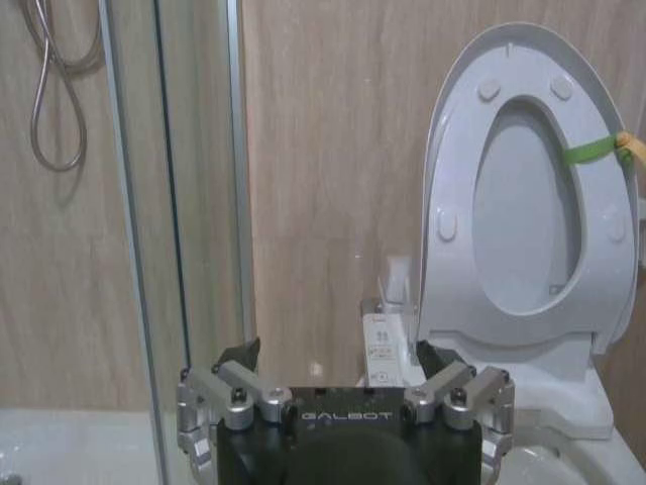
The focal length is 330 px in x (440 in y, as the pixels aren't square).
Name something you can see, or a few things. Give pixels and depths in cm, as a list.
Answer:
- lid (530, 212): 67.1 cm

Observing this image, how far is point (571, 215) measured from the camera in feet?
2.089

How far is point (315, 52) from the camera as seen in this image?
35.80 inches

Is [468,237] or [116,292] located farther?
[116,292]

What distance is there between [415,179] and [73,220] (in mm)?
1027

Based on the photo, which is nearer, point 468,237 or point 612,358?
point 468,237

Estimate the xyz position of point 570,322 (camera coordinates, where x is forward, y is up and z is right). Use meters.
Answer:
(0.640, -0.114, 0.475)

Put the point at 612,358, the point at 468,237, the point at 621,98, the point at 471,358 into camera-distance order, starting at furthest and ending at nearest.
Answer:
the point at 612,358 > the point at 621,98 > the point at 471,358 > the point at 468,237

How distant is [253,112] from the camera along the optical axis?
3.151 ft

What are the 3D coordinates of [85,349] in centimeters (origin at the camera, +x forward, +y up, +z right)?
(105.8, -25.4, -79.7)

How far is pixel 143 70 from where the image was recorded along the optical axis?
55.0 centimetres

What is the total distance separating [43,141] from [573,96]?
133.3cm

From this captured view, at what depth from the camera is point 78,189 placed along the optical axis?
3.169 feet

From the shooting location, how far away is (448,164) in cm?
62.6

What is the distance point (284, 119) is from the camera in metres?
0.958

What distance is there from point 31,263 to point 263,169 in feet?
2.497

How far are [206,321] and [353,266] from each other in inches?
18.27

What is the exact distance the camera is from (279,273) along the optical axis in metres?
1.052
